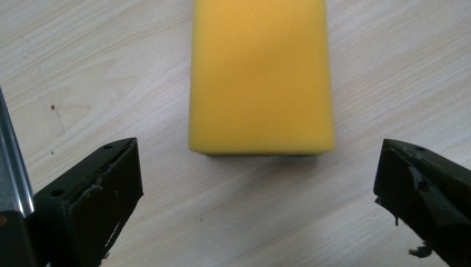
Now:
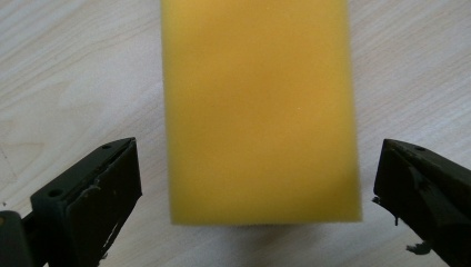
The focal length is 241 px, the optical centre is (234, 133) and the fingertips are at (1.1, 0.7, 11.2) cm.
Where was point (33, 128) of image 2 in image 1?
[83, 94]
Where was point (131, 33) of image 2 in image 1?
[167, 26]
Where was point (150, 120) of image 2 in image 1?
[176, 89]
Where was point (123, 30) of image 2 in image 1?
[162, 23]
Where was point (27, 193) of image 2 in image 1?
[71, 144]
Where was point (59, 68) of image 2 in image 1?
[109, 50]
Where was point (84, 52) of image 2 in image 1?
[130, 39]
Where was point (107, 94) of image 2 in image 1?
[143, 69]
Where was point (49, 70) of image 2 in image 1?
[101, 51]
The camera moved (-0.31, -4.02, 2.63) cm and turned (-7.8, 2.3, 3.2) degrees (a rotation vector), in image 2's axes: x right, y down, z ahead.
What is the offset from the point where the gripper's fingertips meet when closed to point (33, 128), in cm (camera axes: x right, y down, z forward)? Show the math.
Same point in image 1: (83, 94)
Lens distortion: small
Corrected for the turn = (83, 94) rotated by (7.8, -2.3, -3.2) degrees = (61, 67)
Parallax in y = 67 - 128 = -61 px
Pixels from centre = 67 - 133 = -66 px
Depth = (focal length * move down - pixels from centre * move ahead) / parallax = (241 * (-4.02) - (-66) * 2.63) / (-61) = (-968.82 - (-173.58)) / (-61) = -795.24 / (-61) = 13.0 cm
Right of the camera = (x - centre x) * depth / focal length = (33 - 234) * 13.0 / 241 = -10.8 cm
Down from the camera = (y - centre y) * depth / focal length = (128 - 133) * 13.0 / 241 = -0.3 cm
Offset = (right, down, depth) - fingertips = (-10.8, -0.3, 13.0) - (1.1, 0.7, 11.2) = (-11.9, -1.0, 1.8) cm
Between the fingers? no
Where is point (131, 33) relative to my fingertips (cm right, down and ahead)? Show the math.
Same point in image 1: (167, 26)
Lens distortion: small
Corrected for the turn = (167, 26) rotated by (7.8, -2.3, -3.2) degrees = (144, -13)
Parallax in y = -13 - 33 = -46 px
Pixels from centre = -13 - 133 = -146 px
Depth = (focal length * move down - pixels from centre * move ahead) / parallax = (241 * (-4.02) - (-146) * 2.63) / (-46) = (-968.82 - (-383.98)) / (-46) = -584.84 / (-46) = 12.7 cm
Right of the camera = (x - centre x) * depth / focal length = (131 - 234) * 12.7 / 241 = -5.4 cm
Down from the camera = (y - centre y) * depth / focal length = (33 - 133) * 12.7 / 241 = -5.3 cm
Offset = (right, down, depth) - fingertips = (-5.4, -5.3, 12.7) - (1.1, 0.7, 11.2) = (-6.5, -6.0, 1.5) cm
Between the fingers? no
